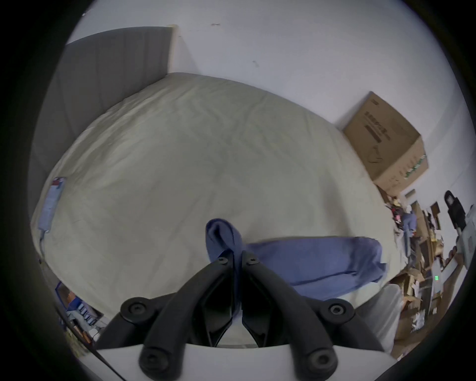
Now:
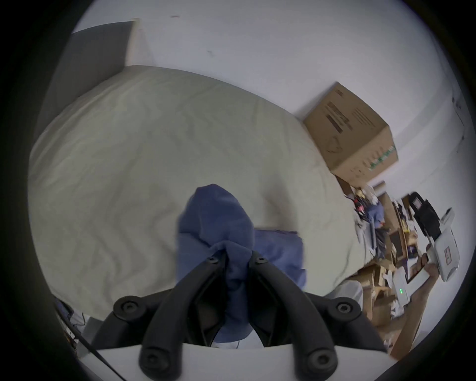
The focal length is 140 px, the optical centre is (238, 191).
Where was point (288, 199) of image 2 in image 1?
[348, 208]
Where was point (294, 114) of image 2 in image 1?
[335, 124]
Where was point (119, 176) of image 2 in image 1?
[207, 183]
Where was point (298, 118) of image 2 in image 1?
[339, 128]
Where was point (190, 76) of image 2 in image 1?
[239, 86]
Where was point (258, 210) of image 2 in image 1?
[331, 218]
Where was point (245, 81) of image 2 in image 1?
[289, 93]
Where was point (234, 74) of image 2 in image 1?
[279, 85]
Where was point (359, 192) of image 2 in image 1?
[395, 201]
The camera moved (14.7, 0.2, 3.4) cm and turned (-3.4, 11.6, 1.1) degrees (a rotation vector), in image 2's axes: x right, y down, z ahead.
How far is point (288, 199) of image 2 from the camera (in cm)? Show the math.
Match in image 1: (348, 208)
Lens distortion: too large to triangulate
Estimated depth ≈ 45.3 cm
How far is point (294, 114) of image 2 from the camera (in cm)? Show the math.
Match in image 1: (335, 124)
Lens distortion: too large to triangulate
Estimated depth ≈ 105.3 cm
